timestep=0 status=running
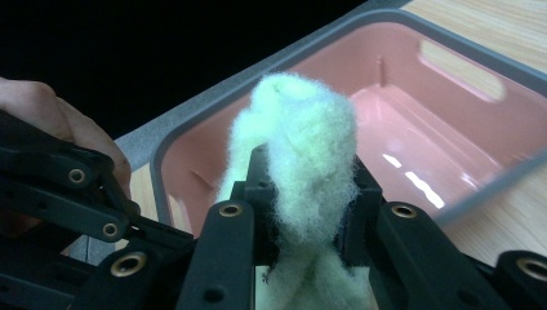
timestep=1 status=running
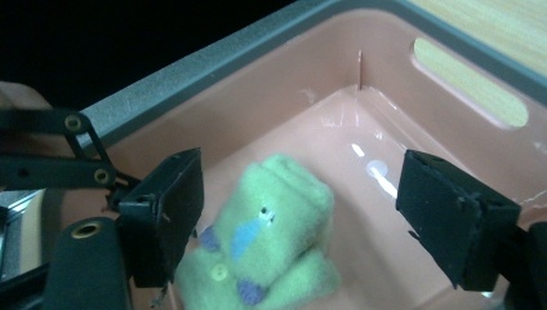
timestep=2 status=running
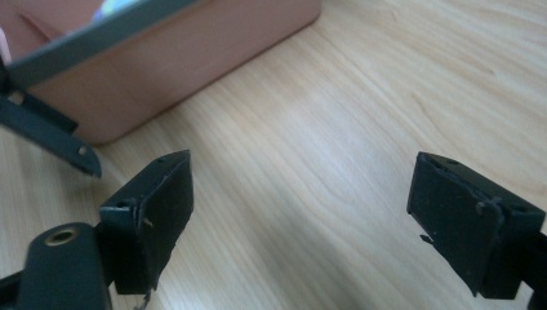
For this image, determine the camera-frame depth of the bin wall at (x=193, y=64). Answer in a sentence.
Seen from the camera, the bin wall at (x=193, y=64) lies at a depth of 21.3 cm.

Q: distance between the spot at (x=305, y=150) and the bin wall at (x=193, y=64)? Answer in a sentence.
Measured point to point, the spot at (x=305, y=150) and the bin wall at (x=193, y=64) are 10.7 cm apart.

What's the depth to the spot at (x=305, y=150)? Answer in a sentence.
From where the picture was taken, the spot at (x=305, y=150) is about 19.9 cm away.

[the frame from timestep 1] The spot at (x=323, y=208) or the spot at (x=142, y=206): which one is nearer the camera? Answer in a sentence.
Looking at the spot at (x=323, y=208) and the spot at (x=142, y=206), the camera sits closer to the spot at (x=142, y=206).

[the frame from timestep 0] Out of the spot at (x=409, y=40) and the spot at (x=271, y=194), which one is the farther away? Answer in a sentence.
When the spot at (x=409, y=40) and the spot at (x=271, y=194) are compared by camera distance, the farther is the spot at (x=409, y=40).

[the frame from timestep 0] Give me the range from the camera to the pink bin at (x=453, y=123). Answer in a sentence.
Along the camera's viewing axis, the pink bin at (x=453, y=123) is 25.7 cm out.

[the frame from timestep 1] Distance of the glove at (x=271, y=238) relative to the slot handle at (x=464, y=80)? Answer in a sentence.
As the crow flies, the slot handle at (x=464, y=80) to the glove at (x=271, y=238) is 15.6 cm.

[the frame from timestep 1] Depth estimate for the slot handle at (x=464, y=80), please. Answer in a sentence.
The slot handle at (x=464, y=80) is at a depth of 17.7 cm.

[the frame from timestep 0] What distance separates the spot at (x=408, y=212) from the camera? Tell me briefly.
The depth of the spot at (x=408, y=212) is 7.0 cm.

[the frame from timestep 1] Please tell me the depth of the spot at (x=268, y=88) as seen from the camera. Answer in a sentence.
The spot at (x=268, y=88) has a depth from the camera of 22.5 cm.

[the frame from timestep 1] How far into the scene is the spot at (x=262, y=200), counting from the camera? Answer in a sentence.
The spot at (x=262, y=200) lies at roughly 17.6 cm from the camera.

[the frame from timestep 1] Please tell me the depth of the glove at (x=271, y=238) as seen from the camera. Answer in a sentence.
The z-distance from the camera to the glove at (x=271, y=238) is 16.2 cm.

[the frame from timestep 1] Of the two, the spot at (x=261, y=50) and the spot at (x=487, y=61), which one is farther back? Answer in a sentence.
Of the pair the spot at (x=261, y=50) and the spot at (x=487, y=61), the one farther out is the spot at (x=261, y=50).

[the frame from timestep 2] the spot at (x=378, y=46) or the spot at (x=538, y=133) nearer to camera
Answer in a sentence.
From the camera's viewpoint, the closer of the spot at (x=378, y=46) and the spot at (x=538, y=133) is the spot at (x=538, y=133).

